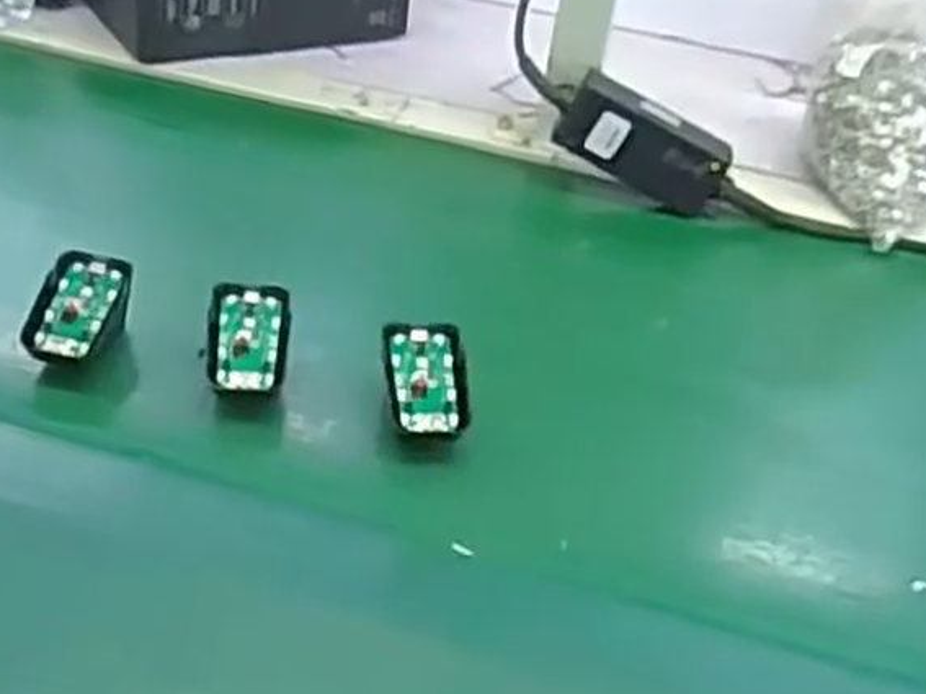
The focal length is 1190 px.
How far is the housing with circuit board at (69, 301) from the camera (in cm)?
65.0
